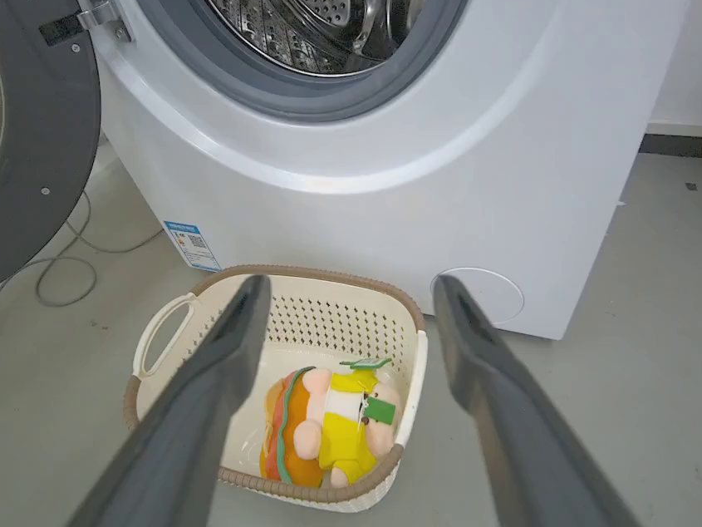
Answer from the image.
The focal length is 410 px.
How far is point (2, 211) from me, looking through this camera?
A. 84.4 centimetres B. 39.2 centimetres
B
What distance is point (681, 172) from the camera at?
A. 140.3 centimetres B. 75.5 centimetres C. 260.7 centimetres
B
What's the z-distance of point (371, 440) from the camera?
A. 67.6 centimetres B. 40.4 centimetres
B
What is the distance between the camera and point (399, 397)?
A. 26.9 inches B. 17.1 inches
B
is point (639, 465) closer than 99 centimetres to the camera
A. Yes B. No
A
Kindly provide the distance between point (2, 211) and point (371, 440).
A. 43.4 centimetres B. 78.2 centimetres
A
